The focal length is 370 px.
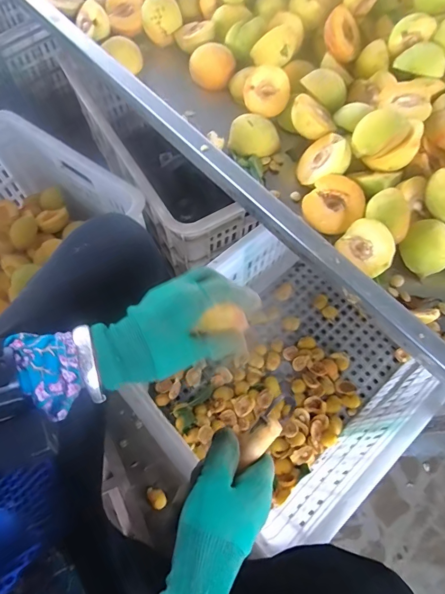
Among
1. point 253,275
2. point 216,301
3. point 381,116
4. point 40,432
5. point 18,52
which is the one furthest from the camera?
point 18,52

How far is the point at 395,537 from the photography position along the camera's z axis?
25.85 inches

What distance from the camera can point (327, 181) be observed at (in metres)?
0.416

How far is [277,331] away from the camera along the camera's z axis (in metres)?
0.793

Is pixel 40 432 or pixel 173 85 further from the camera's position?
pixel 173 85

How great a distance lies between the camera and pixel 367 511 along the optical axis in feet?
2.222

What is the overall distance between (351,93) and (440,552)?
0.770m

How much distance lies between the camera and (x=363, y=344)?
0.794m

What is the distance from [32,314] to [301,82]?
0.435 metres

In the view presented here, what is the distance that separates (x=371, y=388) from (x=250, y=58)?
0.630m

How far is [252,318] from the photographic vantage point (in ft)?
2.619

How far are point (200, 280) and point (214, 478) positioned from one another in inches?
6.24

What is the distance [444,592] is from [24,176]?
1.144m

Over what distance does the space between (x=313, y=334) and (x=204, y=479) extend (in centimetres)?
54.9

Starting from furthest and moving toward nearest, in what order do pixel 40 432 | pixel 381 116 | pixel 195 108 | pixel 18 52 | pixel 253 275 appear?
1. pixel 18 52
2. pixel 253 275
3. pixel 195 108
4. pixel 381 116
5. pixel 40 432

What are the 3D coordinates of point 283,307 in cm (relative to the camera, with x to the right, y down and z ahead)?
(13.3, 2.2, 81.4)

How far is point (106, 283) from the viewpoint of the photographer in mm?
357

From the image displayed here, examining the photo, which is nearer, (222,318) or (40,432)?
(40,432)

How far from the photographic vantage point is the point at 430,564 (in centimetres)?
64.6

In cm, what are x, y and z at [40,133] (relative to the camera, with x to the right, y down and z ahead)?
(-31.3, -28.2, 64.1)

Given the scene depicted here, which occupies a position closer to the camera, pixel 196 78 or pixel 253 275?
pixel 196 78

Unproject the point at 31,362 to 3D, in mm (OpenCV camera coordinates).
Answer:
(-141, 48, 274)

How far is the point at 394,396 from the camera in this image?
2.069 ft
